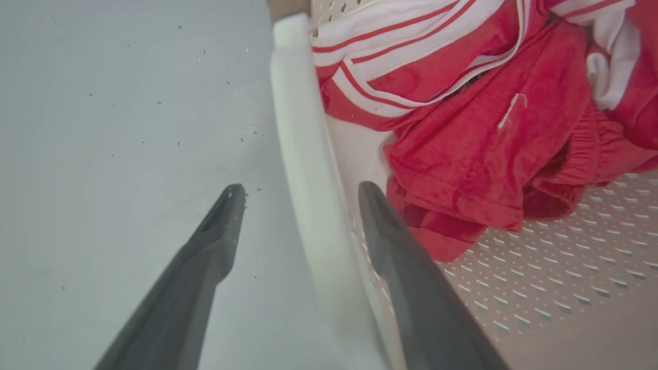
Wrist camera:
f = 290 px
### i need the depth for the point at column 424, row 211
237 mm

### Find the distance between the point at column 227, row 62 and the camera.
218 mm

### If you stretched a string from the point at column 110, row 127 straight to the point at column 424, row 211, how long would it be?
262 mm

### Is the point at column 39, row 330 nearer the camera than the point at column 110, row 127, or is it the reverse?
The point at column 110, row 127

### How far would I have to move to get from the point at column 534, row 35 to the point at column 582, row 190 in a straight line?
120 mm

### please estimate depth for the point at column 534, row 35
204 mm

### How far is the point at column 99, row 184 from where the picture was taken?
229 mm

